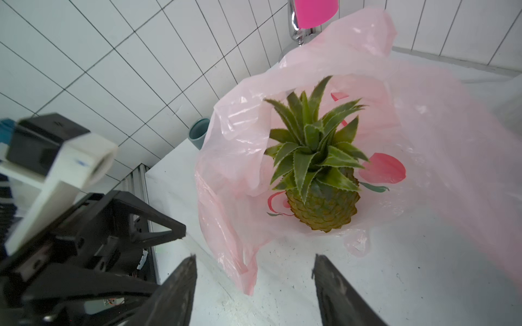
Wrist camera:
Question: How far to the left or right of where the gripper is pointing is the open pale-pink plastic bag seen at x=234, y=158?
Answer: The side-to-side move that centers the gripper on the open pale-pink plastic bag seen at x=234, y=158 is 2.3 cm left.

Question: How far in front of the tool tip does the open pale-pink plastic bag seen at x=234, y=158 sit along the tool axis, ignoring sideways offset?
Answer: Looking down the gripper's axis, the fingertips are behind the open pale-pink plastic bag seen at x=234, y=158 by 12.3 cm.

